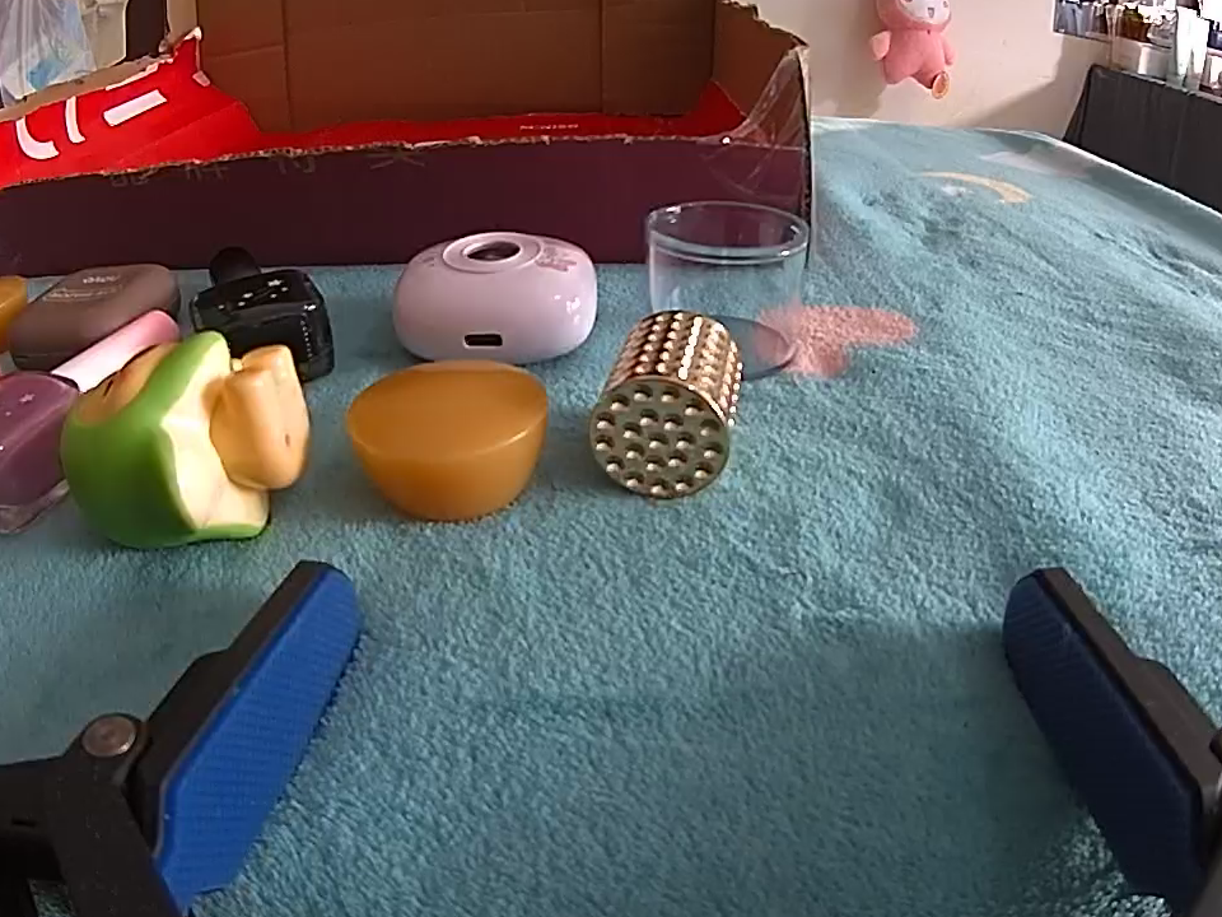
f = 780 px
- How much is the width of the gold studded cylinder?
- 2cm
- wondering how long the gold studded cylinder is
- 4cm
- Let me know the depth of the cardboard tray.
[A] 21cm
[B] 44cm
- B
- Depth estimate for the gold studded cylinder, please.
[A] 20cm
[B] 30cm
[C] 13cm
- C
